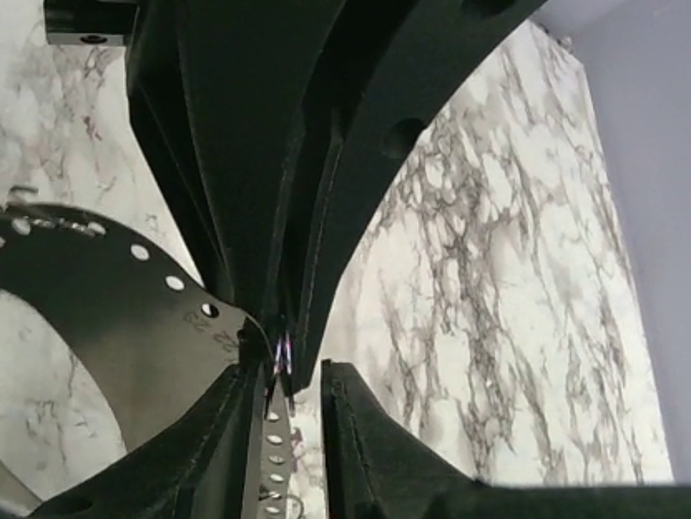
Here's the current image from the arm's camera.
> Which one is more distant from the lens: the spot at pixel <542, 388> or the spot at pixel <474, 49>?
the spot at pixel <542, 388>
> Need to know the nearer one: the spot at pixel <291, 190> or the spot at pixel <522, 473>.
the spot at pixel <291, 190>
> What distance separates the spot at pixel <670, 148> from the camera?
about 30.4 in
> What distance separates the spot at pixel <112, 200> from the camera?
about 13.0 in
> Work out how far the spot at pixel <530, 233> is from the camera's viewpoint.
about 24.5 in
